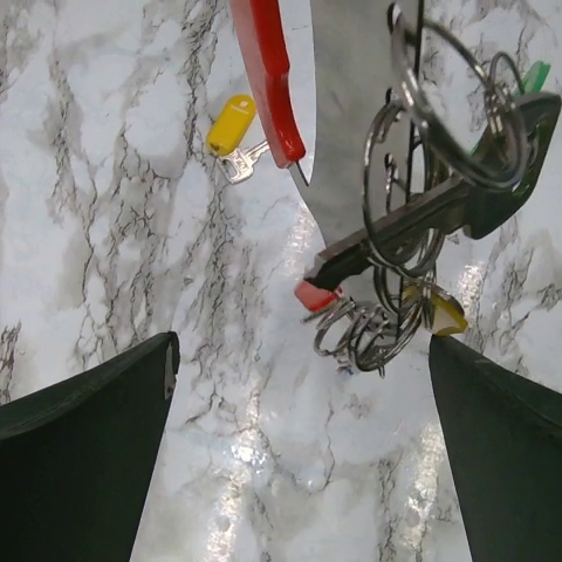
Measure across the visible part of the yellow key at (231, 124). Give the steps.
Real size ≈ 2.2 cm
Edge pixels: (219, 117), (245, 132)
Apparent size = sqrt((245 - 219)^2 + (132 - 117)^2) = 30 px
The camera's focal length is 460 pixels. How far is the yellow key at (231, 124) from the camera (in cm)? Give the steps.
Depth = focal length * real size / apparent size = 460 * 2.2 / 30 = 33.7 cm
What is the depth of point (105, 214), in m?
0.317
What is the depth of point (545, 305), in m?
0.307
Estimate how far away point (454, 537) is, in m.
0.288
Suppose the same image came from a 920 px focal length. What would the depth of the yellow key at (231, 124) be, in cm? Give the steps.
Depth = focal length * real size / apparent size = 920 * 2.2 / 30 = 67.5 cm
